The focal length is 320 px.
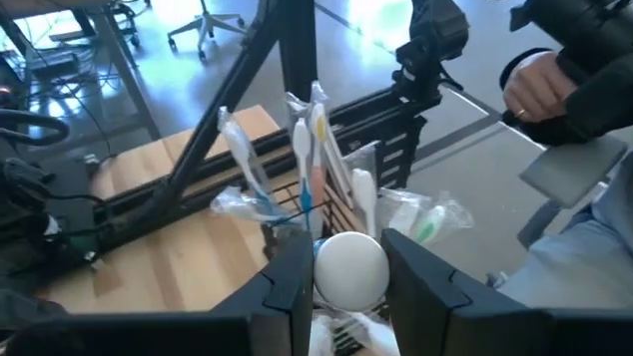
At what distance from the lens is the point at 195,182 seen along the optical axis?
1.520ft

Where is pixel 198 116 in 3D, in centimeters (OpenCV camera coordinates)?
(-73.5, -38.4, 201.4)

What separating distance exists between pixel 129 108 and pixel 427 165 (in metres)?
1.678

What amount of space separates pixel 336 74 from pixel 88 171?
6.544ft

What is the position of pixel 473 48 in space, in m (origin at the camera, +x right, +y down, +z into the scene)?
(1.211, -1.000, 2.468)

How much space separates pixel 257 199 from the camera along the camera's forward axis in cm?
27.4

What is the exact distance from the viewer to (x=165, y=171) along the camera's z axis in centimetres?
50.7

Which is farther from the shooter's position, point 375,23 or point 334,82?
point 375,23

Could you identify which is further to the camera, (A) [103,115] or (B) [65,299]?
(A) [103,115]

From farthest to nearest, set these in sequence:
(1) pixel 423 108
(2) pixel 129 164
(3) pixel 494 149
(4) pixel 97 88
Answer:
(4) pixel 97 88, (3) pixel 494 149, (1) pixel 423 108, (2) pixel 129 164

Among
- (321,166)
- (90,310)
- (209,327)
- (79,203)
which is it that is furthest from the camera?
(79,203)

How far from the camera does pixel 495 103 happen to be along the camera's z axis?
1.987 meters

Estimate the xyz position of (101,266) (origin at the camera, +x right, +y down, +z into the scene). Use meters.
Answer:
(-0.262, 0.108, 0.392)

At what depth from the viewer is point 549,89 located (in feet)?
1.351

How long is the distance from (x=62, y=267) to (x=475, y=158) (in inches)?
67.86

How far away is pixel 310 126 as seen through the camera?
27.5cm

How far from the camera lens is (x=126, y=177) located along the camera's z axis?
0.501 metres

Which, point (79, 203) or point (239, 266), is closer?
point (239, 266)

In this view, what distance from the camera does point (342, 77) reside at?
226.1 centimetres

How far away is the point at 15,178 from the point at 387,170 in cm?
52.8

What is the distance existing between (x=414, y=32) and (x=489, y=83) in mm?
1958

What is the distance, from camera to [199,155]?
1.271 ft

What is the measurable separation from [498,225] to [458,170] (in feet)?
1.148
